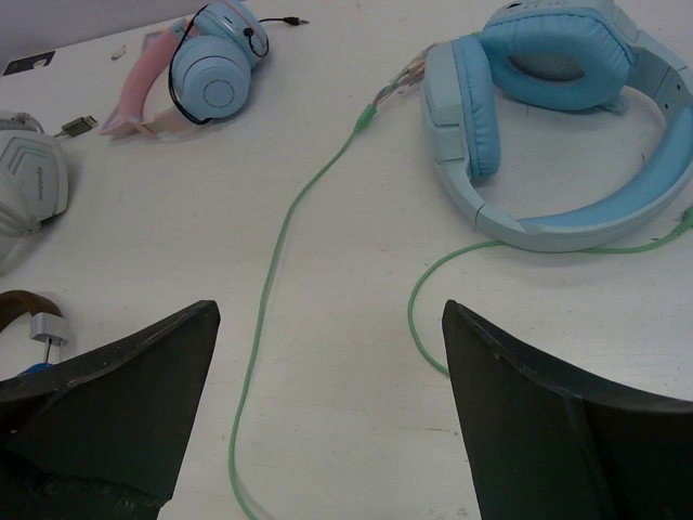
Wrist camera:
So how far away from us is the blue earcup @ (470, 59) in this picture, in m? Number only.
0.307
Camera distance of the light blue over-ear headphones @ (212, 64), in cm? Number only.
43.7
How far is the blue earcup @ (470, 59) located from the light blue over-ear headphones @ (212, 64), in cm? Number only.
27.1
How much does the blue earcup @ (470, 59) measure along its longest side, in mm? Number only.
107
